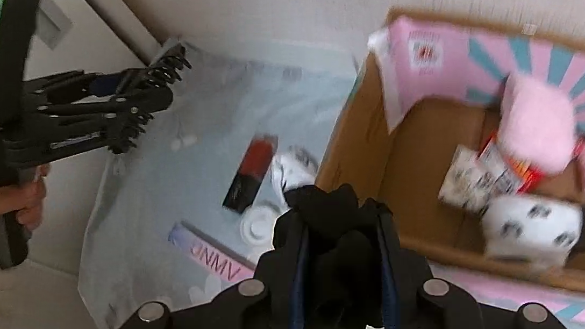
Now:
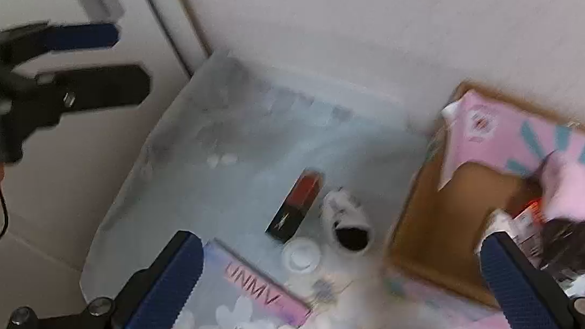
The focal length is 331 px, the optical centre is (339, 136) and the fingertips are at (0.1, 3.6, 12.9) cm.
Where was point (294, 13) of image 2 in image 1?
out of view
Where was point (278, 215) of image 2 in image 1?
[232, 187]
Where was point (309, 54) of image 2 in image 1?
[245, 19]
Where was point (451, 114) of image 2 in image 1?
[377, 47]
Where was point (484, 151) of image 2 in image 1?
[439, 83]
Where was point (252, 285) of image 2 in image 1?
[215, 261]
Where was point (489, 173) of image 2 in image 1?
[450, 107]
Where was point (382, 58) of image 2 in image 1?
[309, 6]
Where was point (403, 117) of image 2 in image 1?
[351, 64]
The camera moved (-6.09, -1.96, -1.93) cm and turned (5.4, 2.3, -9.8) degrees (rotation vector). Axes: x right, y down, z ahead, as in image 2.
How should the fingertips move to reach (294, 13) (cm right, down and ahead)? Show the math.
Same point in image 1: out of view, so can't triangulate
Depth by eye ~ 31.9 cm
Right of the camera ~ -4.6 cm
Down from the camera ~ -12.5 cm
Offset = (right, down, depth) - fingertips = (-4.6, -12.5, 31.9) - (0.1, 3.6, 12.9) = (-4.7, -16.1, 19.0) cm
Between the fingers? no
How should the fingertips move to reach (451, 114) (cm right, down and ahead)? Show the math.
Same point in image 1: (377, 47)
Lens distortion: small
Corrected for the turn = (377, 47) rotated by (-5.4, -2.3, 9.8) degrees = (375, 86)
Shift in x = 375 - 451 = -76 px
Pixels from centre = 375 - 339 = 36 px
Depth = (focal length * move right - pixels from centre * move ahead) / shift = (331 * (-6.09) - 36 * (-1.93)) / (-76) = (-2015.79 - (-69.48)) / (-76) = -1946.31 / (-76) = 25.6 cm
Right of the camera ~ 9.1 cm
Down from the camera ~ -1.7 cm
Offset = (right, down, depth) - fingertips = (9.1, -1.7, 25.6) - (0.1, 3.6, 12.9) = (9.0, -5.3, 12.7) cm
Between the fingers? no
